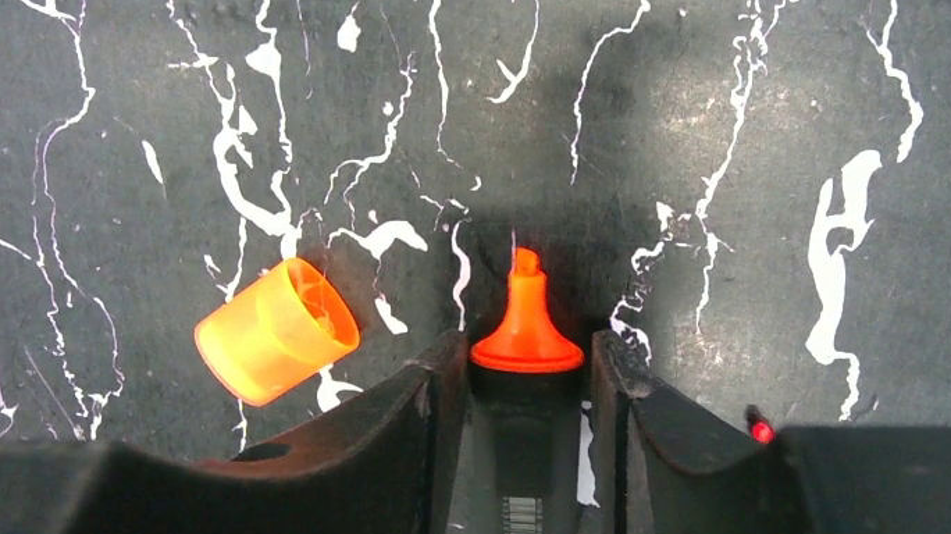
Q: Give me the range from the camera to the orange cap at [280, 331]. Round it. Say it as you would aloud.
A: fourteen centimetres
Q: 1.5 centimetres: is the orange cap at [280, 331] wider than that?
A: yep
